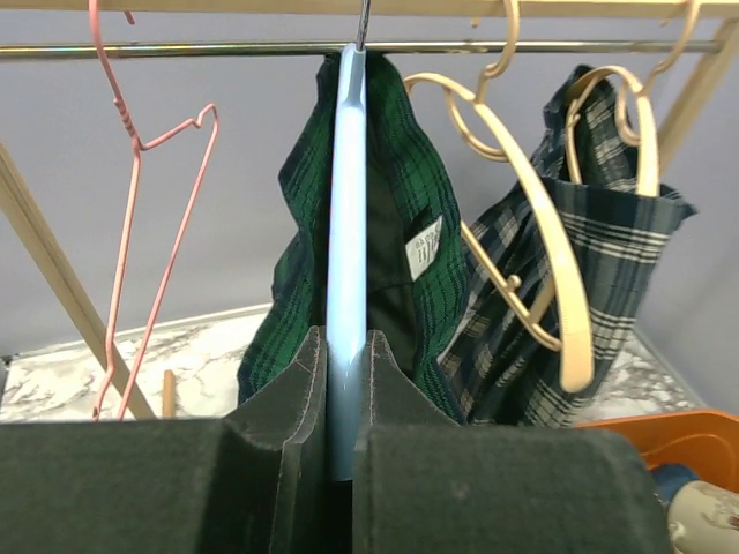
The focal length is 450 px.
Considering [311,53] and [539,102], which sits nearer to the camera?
[311,53]

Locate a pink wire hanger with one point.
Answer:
(131, 202)

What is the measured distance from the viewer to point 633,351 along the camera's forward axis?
2.866 ft

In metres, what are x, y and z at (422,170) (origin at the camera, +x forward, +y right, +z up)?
(0.248, 0.027, 0.061)

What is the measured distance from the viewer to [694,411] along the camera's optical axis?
23.39 inches

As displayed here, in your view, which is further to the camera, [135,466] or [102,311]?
[102,311]

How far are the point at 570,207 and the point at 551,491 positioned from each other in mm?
399

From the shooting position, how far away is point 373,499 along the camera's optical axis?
30 millimetres

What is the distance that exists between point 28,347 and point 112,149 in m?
0.412

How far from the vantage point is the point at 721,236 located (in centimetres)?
77.0

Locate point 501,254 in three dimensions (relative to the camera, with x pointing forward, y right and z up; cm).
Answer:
(68.8, 19.6, 4.3)

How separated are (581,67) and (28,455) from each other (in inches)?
25.97

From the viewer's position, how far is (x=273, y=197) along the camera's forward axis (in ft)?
2.358

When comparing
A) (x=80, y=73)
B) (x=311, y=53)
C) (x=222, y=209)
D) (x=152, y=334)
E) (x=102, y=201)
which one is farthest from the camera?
(x=152, y=334)

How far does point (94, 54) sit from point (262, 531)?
322 millimetres

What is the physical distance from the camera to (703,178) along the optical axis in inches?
30.70

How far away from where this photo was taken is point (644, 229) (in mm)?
339

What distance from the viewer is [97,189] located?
0.614m

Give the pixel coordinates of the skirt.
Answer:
[410,232]
